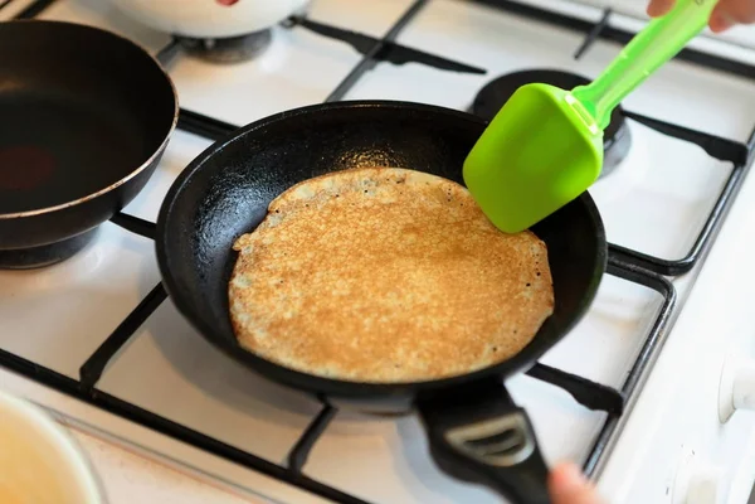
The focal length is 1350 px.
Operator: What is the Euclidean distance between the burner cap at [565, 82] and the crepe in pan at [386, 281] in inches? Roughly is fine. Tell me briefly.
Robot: 8 inches or so.
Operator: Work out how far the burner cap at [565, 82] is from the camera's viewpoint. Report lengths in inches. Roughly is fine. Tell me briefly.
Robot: Around 33 inches.
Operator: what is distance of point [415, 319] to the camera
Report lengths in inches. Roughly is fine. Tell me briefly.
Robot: 27 inches, roughly.
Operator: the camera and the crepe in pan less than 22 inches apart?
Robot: No.
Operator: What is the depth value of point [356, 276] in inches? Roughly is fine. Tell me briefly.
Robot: I'd estimate 28 inches.
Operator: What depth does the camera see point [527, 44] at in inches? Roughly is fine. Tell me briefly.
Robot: It's about 36 inches away.
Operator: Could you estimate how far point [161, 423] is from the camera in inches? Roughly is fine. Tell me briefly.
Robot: Approximately 26 inches.
